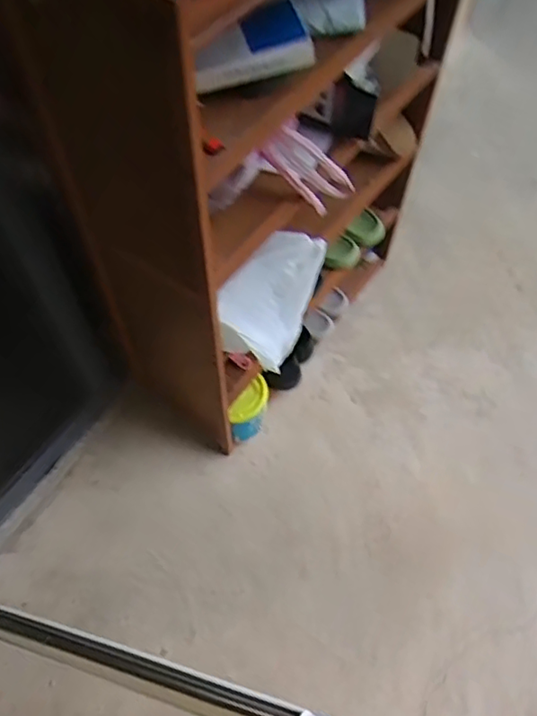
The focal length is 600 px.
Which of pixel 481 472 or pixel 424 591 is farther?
pixel 481 472

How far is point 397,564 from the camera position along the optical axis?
121.9cm

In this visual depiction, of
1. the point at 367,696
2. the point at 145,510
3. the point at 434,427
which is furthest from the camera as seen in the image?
the point at 434,427

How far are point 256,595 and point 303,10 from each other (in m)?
1.004

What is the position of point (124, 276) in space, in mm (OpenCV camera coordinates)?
(-258, -146, 1067)

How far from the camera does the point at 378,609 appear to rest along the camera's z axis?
116.5cm

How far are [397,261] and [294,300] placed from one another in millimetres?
633

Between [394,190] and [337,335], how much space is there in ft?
1.232

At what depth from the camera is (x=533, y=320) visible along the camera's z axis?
1.582 metres

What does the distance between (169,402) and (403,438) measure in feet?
1.746

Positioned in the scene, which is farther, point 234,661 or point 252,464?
point 252,464

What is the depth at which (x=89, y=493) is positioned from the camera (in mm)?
1266

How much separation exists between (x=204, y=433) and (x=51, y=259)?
0.518 m

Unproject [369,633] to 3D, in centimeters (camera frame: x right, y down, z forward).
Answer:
(19.3, 52.8, 113.9)

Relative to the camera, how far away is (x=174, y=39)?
52.8cm

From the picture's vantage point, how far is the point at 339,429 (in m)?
1.359

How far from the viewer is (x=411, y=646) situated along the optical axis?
1.121 metres

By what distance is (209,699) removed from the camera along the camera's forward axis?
539 mm

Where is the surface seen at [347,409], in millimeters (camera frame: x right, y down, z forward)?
(187, 121, 1409)

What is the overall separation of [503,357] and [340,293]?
43.9 cm

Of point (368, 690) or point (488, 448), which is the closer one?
point (368, 690)

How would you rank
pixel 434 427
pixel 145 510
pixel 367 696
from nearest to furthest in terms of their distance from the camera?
pixel 367 696 → pixel 145 510 → pixel 434 427

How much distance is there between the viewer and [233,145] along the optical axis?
0.762 metres
